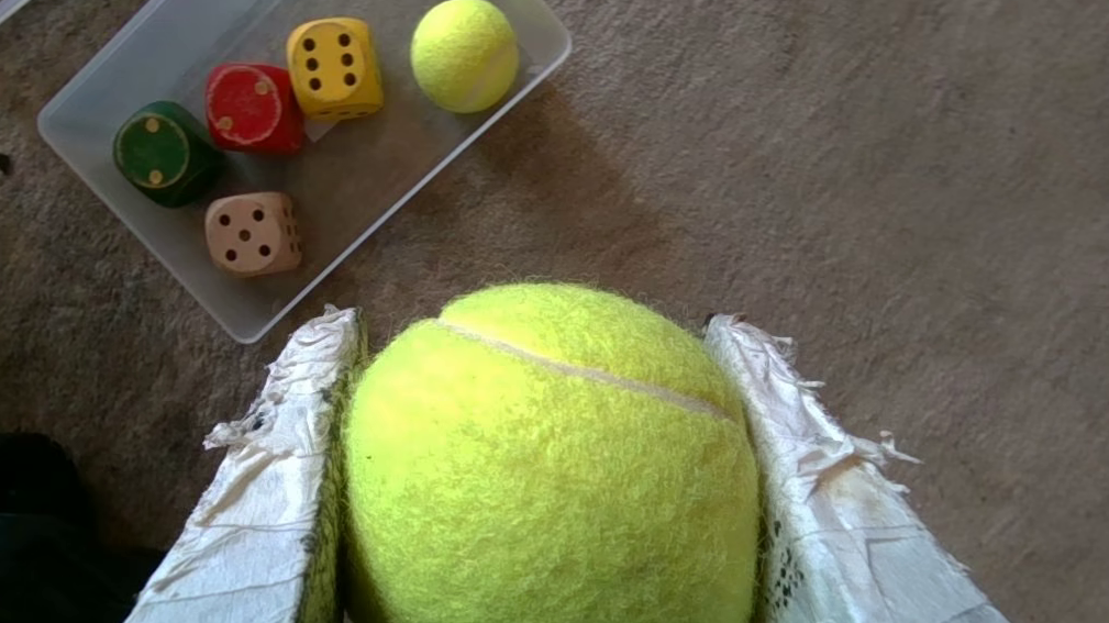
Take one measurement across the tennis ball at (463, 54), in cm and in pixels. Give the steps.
Actual span ≈ 6.3 cm
Edge pixels: (412, 62), (517, 47)
Span in pixels = √((517 - 412)² + (62 - 47)²) = 106 px
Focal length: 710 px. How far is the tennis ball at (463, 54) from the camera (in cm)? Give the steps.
Depth = focal length × actual span / span in pixels = 710 × 6.3 / 106 = 42.2 cm
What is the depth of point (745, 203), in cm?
48.3
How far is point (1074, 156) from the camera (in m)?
0.479
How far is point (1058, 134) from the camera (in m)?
0.476
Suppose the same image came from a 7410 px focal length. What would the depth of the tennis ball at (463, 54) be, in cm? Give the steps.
Depth = focal length × actual span / span in pixels = 7410 × 6.3 / 106 = 440.4 cm
